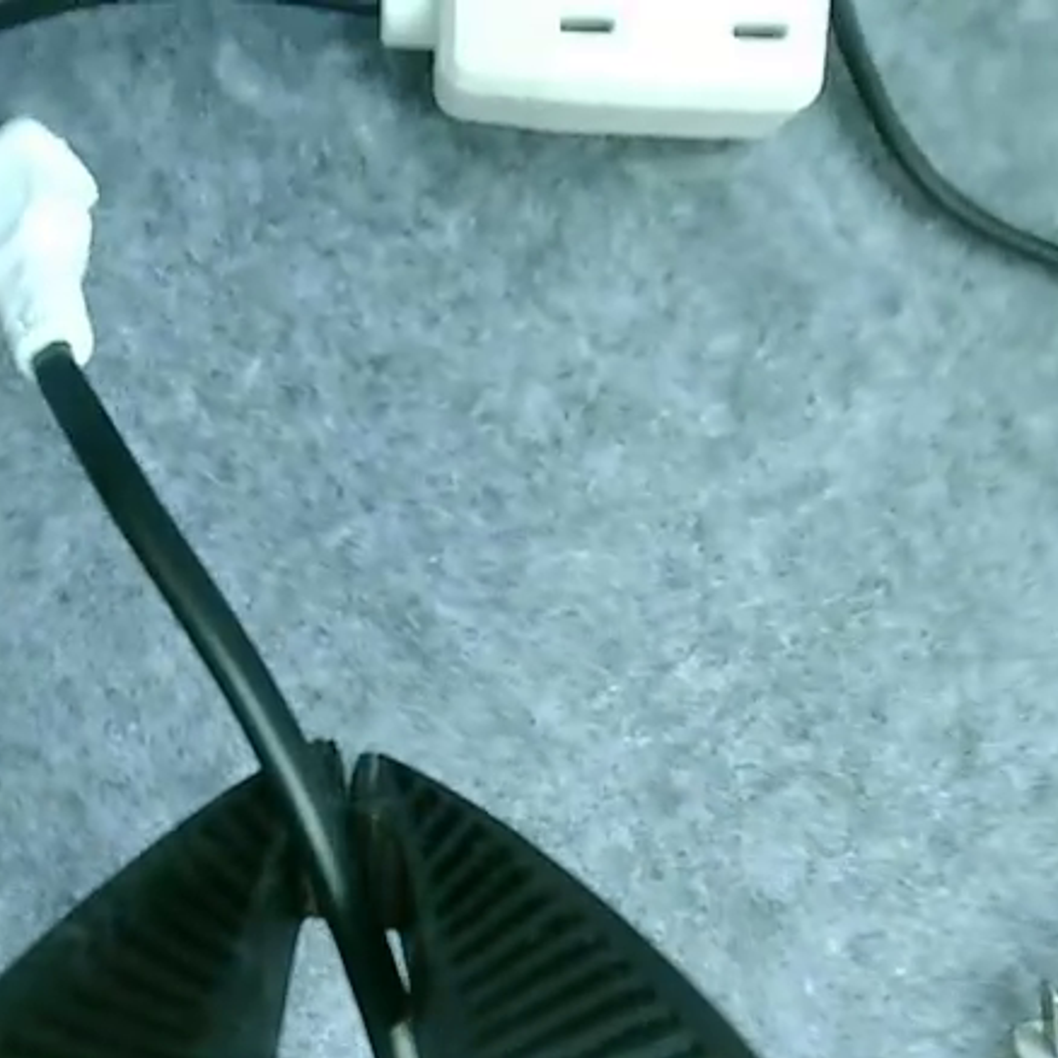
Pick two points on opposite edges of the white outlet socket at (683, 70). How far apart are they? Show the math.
Actual size ≈ 5.0 cm
Edges: (433, 70), (824, 70)
Size in pixels = 824 - 433 = 391 px
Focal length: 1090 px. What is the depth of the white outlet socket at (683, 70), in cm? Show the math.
Distance = focal length * actual size / size in pixels = 1090 * 5.0 / 391 = 13.9 cm
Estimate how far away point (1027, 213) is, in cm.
16.5
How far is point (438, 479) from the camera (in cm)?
17.4
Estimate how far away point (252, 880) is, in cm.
10.3
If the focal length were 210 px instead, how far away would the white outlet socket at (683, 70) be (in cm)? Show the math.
Distance = focal length * actual size / size in pixels = 210 * 5.0 / 391 = 2.7 cm
